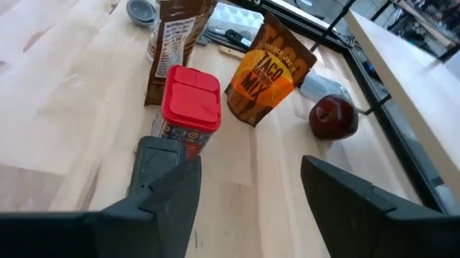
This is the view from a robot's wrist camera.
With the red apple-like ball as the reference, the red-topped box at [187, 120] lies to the left in the picture.
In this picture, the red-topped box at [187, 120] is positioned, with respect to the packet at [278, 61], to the left.
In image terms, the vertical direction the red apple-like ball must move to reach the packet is up.
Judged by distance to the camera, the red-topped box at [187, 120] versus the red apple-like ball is closer.
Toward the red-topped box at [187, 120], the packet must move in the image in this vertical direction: down.
